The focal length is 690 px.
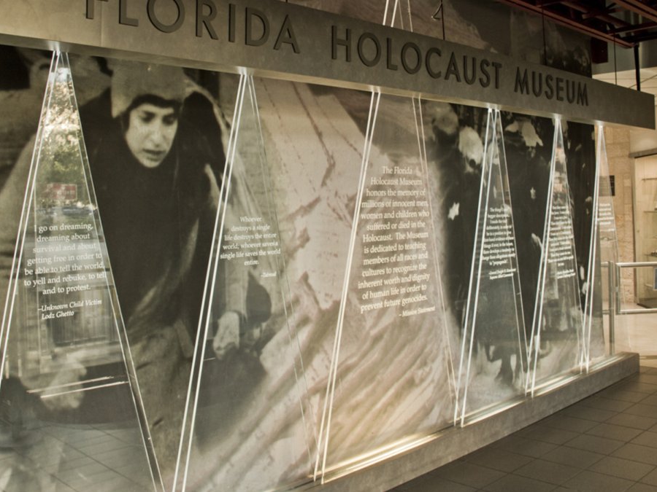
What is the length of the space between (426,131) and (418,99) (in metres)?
0.20

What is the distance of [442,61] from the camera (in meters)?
3.75

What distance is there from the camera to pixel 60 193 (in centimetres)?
249

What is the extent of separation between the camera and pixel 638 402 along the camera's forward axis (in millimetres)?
5376

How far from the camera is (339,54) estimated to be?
3.17 metres

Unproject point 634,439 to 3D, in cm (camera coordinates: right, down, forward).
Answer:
(197, 124, 449)

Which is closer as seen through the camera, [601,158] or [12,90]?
[12,90]

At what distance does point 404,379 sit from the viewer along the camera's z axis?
3992 millimetres

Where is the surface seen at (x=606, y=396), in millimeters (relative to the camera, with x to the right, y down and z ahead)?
(2217, 1203, 5550)

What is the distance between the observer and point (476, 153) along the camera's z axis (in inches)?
180

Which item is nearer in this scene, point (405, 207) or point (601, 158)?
point (405, 207)

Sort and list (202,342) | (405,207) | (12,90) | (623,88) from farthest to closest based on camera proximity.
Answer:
(623,88) > (405,207) > (202,342) > (12,90)

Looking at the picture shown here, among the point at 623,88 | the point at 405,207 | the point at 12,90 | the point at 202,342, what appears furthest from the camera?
the point at 623,88

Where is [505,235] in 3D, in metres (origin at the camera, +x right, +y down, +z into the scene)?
(1.22, -0.08, 4.82)

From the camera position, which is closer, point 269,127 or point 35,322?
point 35,322

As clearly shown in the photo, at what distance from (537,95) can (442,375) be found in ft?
6.26

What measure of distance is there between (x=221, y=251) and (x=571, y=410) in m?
3.36

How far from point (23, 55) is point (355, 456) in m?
2.51

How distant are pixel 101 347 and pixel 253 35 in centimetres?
137

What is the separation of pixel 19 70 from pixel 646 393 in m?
5.18

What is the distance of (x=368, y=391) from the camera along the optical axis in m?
3.77

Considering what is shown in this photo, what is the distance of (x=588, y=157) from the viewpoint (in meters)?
5.89

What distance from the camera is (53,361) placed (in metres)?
2.46
